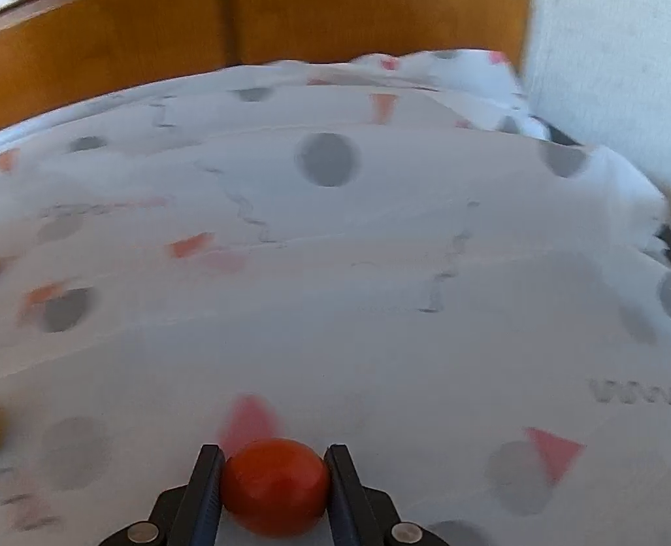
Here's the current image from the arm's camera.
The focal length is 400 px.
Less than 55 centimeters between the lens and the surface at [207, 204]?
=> Yes
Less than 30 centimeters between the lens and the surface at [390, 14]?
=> No
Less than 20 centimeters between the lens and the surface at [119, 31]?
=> No
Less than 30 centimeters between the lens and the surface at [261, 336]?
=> Yes
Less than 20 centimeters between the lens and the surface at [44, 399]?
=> Yes
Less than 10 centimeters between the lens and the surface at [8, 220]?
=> No
